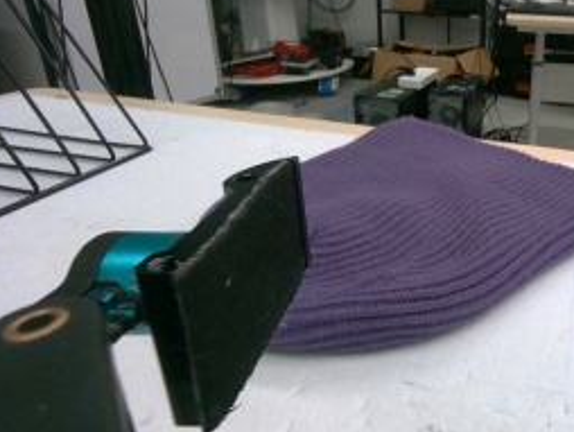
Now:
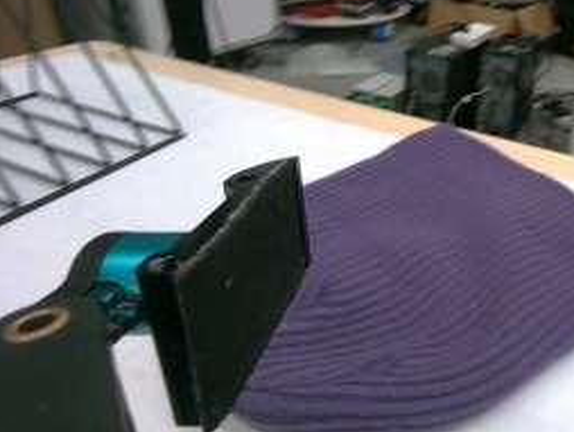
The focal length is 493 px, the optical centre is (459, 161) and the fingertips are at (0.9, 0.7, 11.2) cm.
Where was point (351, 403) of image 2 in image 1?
[355, 307]
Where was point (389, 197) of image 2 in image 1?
[364, 173]
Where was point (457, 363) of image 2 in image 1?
[447, 273]
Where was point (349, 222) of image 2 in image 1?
[329, 192]
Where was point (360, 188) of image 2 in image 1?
[335, 168]
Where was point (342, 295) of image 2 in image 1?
[332, 237]
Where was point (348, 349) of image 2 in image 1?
[344, 278]
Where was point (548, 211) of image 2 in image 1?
[511, 170]
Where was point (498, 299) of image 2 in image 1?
[475, 229]
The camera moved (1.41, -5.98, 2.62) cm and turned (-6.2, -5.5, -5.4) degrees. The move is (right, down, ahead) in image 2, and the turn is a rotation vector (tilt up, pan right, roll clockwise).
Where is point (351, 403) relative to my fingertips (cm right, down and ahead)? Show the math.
Match in image 1: (355, 307)
Lens distortion: small
Without the rotation = (355, 307) rotated by (6.2, 5.5, 5.4) degrees = (395, 241)
Disparity in y = 241 - 403 = -162 px
Pixels from centre = 241 - 161 = 80 px
Depth = (focal length * move down - pixels from centre * move ahead) / disparity = (493 * (-5.98) - 80 * 2.62) / (-162) = (-2948.14 - 209.6) / (-162) = -3157.74 / (-162) = 19.5 cm
Right of the camera = (x - centre x) * depth / focal length = (351 - 459) * 19.5 / 493 = -4.3 cm
Down from the camera = (y - centre y) * depth / focal length = (403 - 161) * 19.5 / 493 = 9.6 cm
Offset = (right, down, depth) - fingertips = (-4.3, 9.6, 19.5) - (0.9, 0.7, 11.2) = (-5.2, 8.9, 8.3) cm
If I closed now, would that point be between the fingertips? no
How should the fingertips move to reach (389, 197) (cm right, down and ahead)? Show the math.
Match in image 1: (364, 173)
Lens distortion: small
Without the rotation = (364, 173) rotated by (6.2, 5.5, 5.4) degrees = (414, 113)
Disparity in y = 113 - 197 = -84 px
Pixels from centre = 113 - 161 = -48 px
Depth = (focal length * move down - pixels from centre * move ahead) / disparity = (493 * (-5.98) - (-48) * 2.62) / (-84) = (-2948.14 - (-125.76)) / (-84) = -2822.38 / (-84) = 33.6 cm
Right of the camera = (x - centre x) * depth / focal length = (389 - 459) * 33.6 / 493 = -4.8 cm
Down from the camera = (y - centre y) * depth / focal length = (197 - 161) * 33.6 / 493 = 2.5 cm
Offset = (right, down, depth) - fingertips = (-4.8, 2.5, 33.6) - (0.9, 0.7, 11.2) = (-5.7, 1.8, 22.4) cm
If I closed now, would that point be between the fingertips? no
